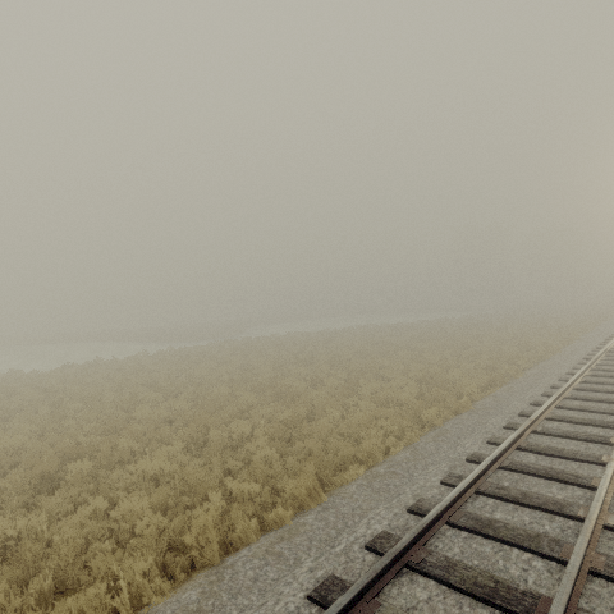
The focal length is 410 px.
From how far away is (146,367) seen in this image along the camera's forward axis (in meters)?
22.0

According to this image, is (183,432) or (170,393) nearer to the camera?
(183,432)

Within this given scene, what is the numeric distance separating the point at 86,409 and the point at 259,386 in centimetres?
608

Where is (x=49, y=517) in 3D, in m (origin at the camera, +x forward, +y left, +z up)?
(7.01, 4.68, -3.84)

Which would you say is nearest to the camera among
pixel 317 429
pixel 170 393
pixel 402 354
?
pixel 317 429

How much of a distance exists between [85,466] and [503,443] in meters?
8.46

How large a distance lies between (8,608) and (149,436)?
577 cm

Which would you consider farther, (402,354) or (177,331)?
(177,331)

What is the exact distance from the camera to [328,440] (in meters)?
9.95

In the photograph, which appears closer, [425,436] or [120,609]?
[120,609]

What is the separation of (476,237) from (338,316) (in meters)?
25.2

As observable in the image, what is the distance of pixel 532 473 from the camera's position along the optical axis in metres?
6.68

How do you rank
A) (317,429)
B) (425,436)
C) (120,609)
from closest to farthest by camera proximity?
(120,609), (425,436), (317,429)

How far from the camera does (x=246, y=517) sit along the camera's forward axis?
20.0ft

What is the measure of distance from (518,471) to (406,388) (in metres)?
6.84

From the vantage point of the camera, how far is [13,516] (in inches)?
275

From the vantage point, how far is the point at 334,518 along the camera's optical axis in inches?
233

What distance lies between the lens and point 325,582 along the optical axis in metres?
4.28

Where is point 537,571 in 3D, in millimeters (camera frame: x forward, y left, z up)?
(4434, -2518, -2910)

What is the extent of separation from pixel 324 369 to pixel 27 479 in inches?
504

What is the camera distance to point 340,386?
588 inches

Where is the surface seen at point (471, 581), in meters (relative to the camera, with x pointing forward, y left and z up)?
(4.23, -1.73, -2.91)
